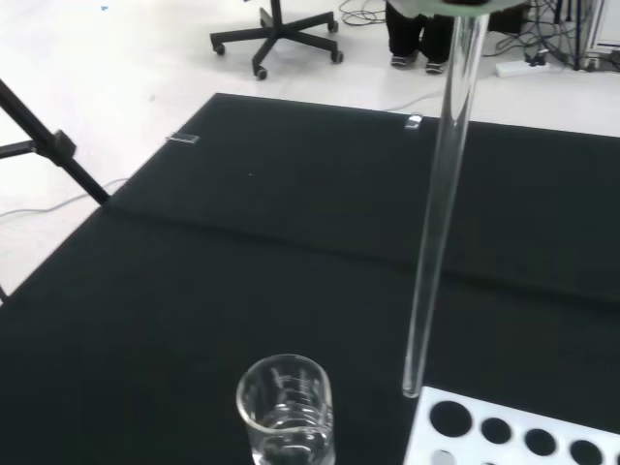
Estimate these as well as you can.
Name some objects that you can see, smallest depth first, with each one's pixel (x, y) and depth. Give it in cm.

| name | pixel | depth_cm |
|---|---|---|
| clear glass beaker | [284, 403] | 47.7 |
| black tripod | [57, 147] | 74.9 |
| white power strip | [516, 68] | 267.7 |
| black office chair | [272, 29] | 287.1 |

